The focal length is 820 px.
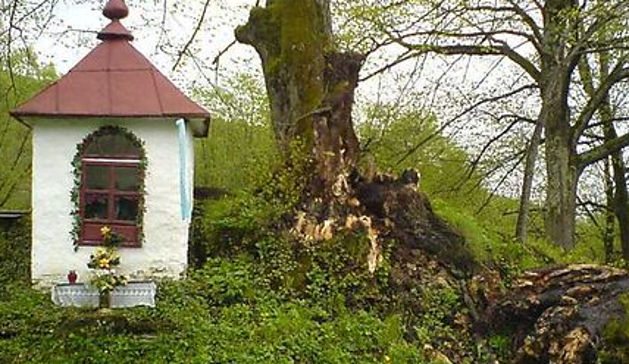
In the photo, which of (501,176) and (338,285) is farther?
(501,176)

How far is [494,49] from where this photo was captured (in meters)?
16.3

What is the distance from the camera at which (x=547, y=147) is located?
1692cm

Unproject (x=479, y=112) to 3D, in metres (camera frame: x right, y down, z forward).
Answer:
(3.74, -1.58, 18.35)

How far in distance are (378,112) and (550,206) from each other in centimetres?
475

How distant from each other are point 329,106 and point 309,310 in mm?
3394

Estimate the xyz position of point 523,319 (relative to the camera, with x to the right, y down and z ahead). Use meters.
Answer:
(2.89, 1.90, 11.08)

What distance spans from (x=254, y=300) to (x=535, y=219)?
1145 cm

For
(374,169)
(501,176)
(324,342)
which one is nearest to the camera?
(324,342)

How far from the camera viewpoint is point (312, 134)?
40.8 feet

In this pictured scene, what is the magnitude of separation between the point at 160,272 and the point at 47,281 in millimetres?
1448

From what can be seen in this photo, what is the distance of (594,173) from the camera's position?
68.8ft

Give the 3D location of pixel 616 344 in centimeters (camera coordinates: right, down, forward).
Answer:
(349, 187, 920)

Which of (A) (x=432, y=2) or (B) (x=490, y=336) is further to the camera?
(A) (x=432, y=2)

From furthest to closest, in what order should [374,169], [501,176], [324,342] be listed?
[501,176] → [374,169] → [324,342]

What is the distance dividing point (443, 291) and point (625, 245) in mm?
10099

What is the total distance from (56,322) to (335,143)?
485 cm

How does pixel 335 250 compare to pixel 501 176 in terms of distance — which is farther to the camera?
pixel 501 176

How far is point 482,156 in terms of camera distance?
18827 mm

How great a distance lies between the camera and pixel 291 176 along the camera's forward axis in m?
12.2

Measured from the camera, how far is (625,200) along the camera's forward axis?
20.3 metres

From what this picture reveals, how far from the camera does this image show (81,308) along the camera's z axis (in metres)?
10.2

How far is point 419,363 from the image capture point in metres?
10.3
